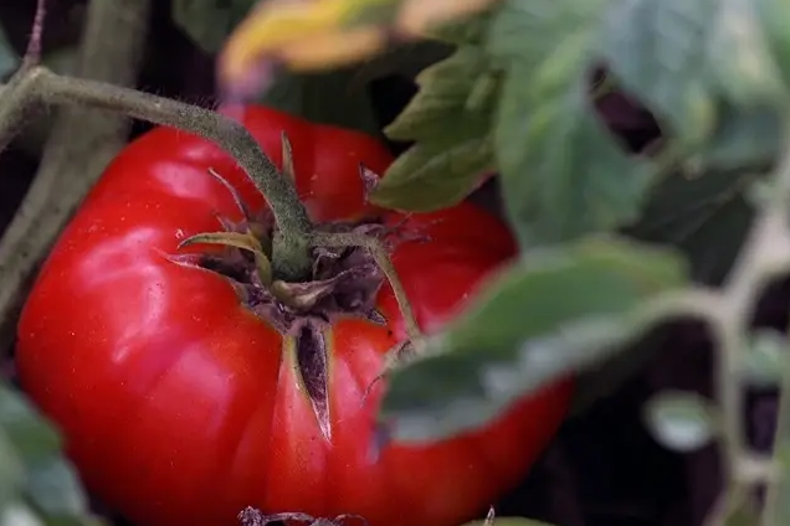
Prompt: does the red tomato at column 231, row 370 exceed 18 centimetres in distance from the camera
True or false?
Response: true

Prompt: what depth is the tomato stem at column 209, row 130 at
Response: 33.6 centimetres

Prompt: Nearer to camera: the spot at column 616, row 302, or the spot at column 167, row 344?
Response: the spot at column 616, row 302

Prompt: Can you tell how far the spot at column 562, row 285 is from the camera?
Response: 24.3 centimetres

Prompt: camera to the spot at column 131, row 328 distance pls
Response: 36.5 centimetres

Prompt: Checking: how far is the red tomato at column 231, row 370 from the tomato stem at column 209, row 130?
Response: 4.8 centimetres

